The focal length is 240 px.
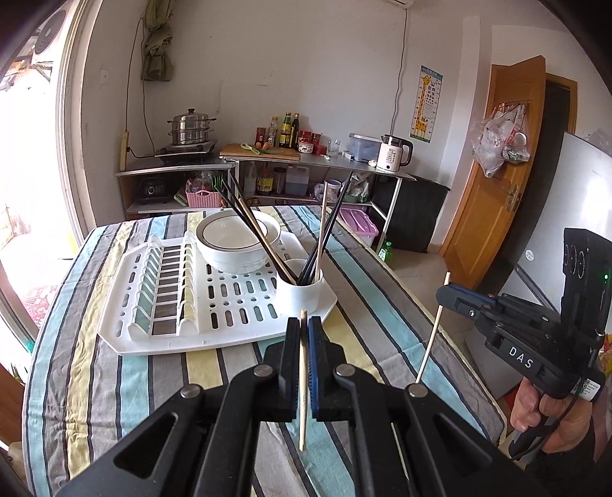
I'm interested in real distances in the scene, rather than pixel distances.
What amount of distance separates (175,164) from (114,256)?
0.876 metres

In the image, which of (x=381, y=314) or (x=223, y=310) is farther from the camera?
(x=381, y=314)

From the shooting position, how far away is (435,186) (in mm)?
1672

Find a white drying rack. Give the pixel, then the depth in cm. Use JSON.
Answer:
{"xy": [183, 328], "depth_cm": 28.1}

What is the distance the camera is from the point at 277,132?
1.445 m

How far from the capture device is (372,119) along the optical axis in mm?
1478

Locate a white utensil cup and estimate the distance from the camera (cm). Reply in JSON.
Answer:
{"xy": [300, 296], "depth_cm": 32.8}

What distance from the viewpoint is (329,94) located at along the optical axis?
1.344 meters

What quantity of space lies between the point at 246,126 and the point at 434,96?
1559mm

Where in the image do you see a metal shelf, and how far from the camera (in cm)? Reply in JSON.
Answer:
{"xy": [306, 162], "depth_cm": 119.4}

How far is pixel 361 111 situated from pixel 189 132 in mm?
1196

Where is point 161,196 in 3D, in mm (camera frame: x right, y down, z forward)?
(-872, -412, 1227)

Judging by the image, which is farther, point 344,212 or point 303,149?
point 344,212

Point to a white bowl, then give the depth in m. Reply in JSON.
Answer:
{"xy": [233, 252], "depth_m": 0.348}

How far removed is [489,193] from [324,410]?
1927 millimetres

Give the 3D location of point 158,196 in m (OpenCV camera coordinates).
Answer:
(-0.888, -0.410, 1.224)

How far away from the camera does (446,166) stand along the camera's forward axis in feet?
5.578

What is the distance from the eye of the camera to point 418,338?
35.0 cm

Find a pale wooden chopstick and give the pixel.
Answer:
[302, 405]

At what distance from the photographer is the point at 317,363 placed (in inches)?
3.25

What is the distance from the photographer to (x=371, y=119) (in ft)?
4.866

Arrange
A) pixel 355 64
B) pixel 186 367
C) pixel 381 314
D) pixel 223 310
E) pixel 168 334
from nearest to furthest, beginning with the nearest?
pixel 186 367, pixel 168 334, pixel 223 310, pixel 381 314, pixel 355 64
